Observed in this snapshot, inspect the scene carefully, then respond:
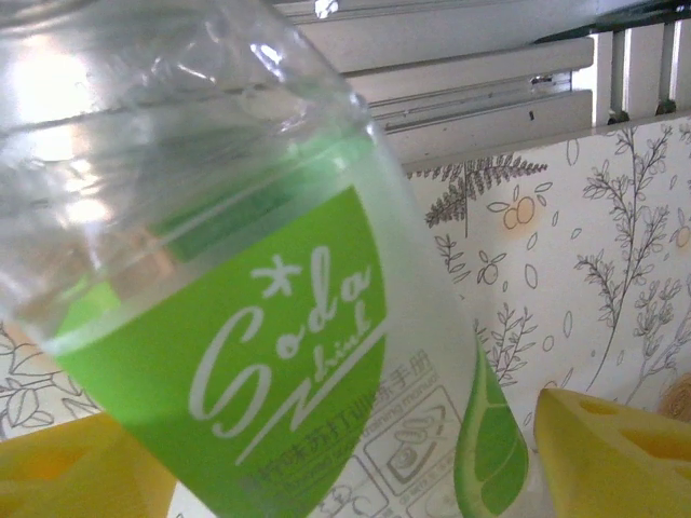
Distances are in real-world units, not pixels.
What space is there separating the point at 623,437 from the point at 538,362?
0.321ft

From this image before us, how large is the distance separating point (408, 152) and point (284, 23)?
5.0 cm

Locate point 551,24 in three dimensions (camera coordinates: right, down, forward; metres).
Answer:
(0.073, -0.085, 0.150)

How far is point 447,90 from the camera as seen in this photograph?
133 mm

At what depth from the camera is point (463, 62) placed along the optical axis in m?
0.133

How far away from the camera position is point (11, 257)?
75mm

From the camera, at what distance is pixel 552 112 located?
0.500ft

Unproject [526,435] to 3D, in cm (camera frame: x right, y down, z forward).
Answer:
(7.2, 7.1, 16.9)

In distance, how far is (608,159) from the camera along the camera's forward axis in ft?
0.488

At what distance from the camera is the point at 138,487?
7.7cm

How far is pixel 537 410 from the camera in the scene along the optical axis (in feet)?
0.305

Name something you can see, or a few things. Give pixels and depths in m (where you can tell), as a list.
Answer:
- clear plastic bottle (249, 325)
- metal frame rail (475, 97): 0.138 m

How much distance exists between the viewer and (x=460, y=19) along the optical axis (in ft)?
0.438

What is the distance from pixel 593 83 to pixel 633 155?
0.105ft

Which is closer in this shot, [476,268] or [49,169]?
[49,169]

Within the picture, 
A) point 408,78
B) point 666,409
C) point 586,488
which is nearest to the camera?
point 586,488

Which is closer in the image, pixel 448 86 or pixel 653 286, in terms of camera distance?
pixel 448 86
